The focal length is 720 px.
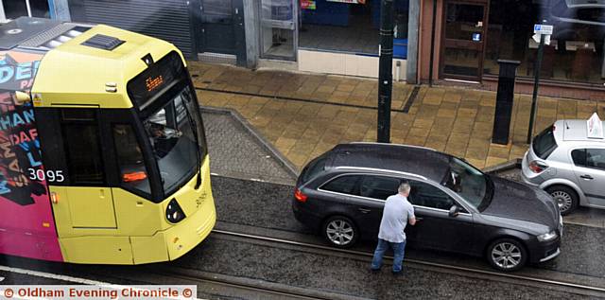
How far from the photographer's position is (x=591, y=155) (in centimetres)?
1073

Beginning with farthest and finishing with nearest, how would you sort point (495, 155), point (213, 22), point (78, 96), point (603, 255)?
point (213, 22)
point (495, 155)
point (603, 255)
point (78, 96)

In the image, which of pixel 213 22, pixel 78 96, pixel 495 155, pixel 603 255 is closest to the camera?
pixel 78 96

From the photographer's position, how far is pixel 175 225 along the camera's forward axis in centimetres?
911

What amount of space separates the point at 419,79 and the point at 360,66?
4.41ft

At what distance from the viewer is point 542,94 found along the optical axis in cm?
1506

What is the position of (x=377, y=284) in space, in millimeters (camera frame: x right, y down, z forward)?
(979, 1749, 9430)

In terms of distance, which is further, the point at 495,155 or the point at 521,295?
the point at 495,155

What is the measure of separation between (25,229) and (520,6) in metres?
10.4

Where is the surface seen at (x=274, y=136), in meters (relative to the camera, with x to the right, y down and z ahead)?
(-0.52, -0.25, 13.55)

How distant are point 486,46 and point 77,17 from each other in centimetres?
965

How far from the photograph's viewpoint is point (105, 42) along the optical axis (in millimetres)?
9070

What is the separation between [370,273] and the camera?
965 centimetres

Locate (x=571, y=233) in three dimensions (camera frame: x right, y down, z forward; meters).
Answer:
(3.88, 1.20, 10.45)

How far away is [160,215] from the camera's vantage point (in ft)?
29.0

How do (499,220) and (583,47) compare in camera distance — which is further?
(583,47)

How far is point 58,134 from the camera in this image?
8.58 metres

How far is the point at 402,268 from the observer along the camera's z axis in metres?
9.73

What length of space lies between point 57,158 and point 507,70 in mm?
7649

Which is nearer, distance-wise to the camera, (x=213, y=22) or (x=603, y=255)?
(x=603, y=255)

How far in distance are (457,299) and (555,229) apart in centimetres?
166

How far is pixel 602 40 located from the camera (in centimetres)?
1443

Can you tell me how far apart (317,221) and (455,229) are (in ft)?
6.20
